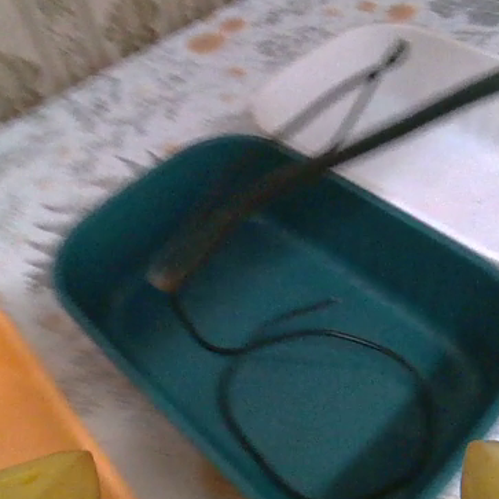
Would a gripper nudging the deep teal plastic bin at pixel (402, 244) straight to the image's vertical midline push it left or right?
left
If something struck the deep teal plastic bin at pixel (402, 244) on its left as seen in the photo, would the deep teal plastic bin at pixel (402, 244) move toward the middle or the edge of the frame?
the edge
